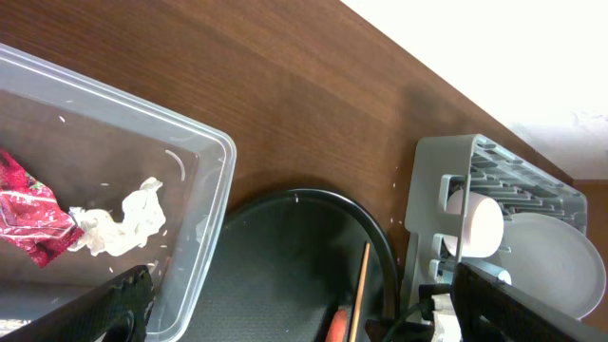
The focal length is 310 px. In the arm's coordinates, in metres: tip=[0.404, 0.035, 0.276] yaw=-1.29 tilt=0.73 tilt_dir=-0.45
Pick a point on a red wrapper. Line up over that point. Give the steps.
Red wrapper: pixel (39, 228)
Where the gripper would land: (170, 214)
Offset right in the picture ≈ -0.109 m
Offset up in the picture ≈ -0.008 m
Picture right, in the arm's axes = (cos(yaw), sin(yaw)) = (cos(-1.29), sin(-1.29)) = (0.277, -0.961)
Picture up, in the arm's axes = (-sin(yaw), cos(yaw)) = (0.961, 0.277)
Move = offset right · picture right + offset up · picture up = -0.109 · (0.277, -0.961) + (-0.008) · (0.961, 0.277) = (-0.038, 0.103) m
New position = tip + move = (0.404, 0.035) + (-0.038, 0.103) = (0.366, 0.138) m
Distance to move = √((-0.038)² + 0.103²) = 0.110 m
Lined up already (within 0.02 m)? 0.110 ≥ 0.02, so no
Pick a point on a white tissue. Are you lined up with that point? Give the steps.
White tissue: pixel (108, 237)
Where the gripper would land: (170, 214)
Offset right in the picture ≈ -0.057 m
Offset up in the picture ≈ -0.019 m
Picture right, in the arm's axes = (cos(yaw), sin(yaw)) = (cos(-1.29), sin(-1.29)) = (0.277, -0.961)
Picture up, in the arm's axes = (-sin(yaw), cos(yaw)) = (0.961, 0.277)
Move = offset right · picture right + offset up · picture up = -0.057 · (0.277, -0.961) + (-0.019) · (0.961, 0.277) = (-0.034, 0.050) m
New position = tip + move = (0.404, 0.035) + (-0.034, 0.050) = (0.370, 0.085) m
Distance to move = √((-0.034)² + 0.050²) = 0.060 m
Lined up (within 0.02 m)? 0.060 ≥ 0.02, so no
